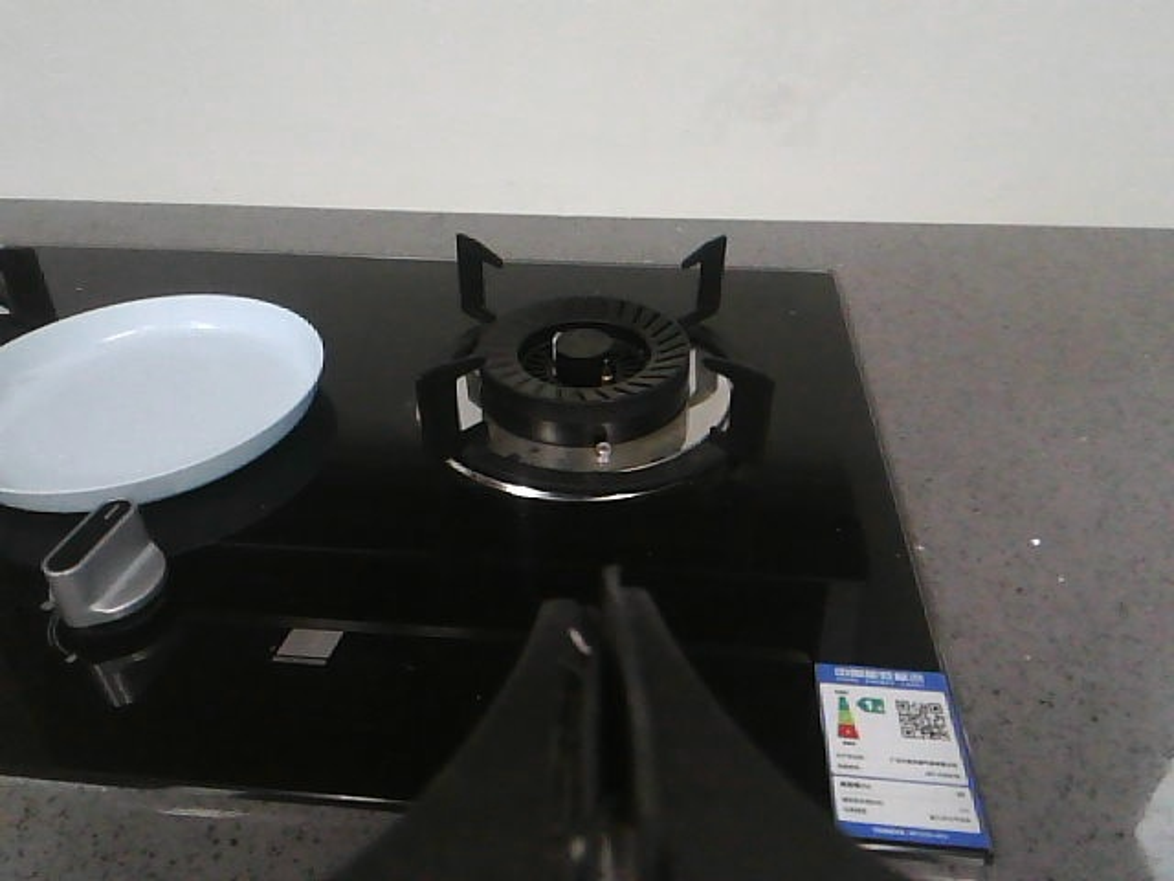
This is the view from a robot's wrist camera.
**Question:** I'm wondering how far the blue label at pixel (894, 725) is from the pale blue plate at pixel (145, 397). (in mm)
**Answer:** 397 millimetres

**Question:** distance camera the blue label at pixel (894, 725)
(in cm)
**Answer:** 31.1 centimetres

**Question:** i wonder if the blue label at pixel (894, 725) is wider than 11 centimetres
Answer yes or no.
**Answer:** No

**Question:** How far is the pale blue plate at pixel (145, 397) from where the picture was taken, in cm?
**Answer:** 48.3 centimetres

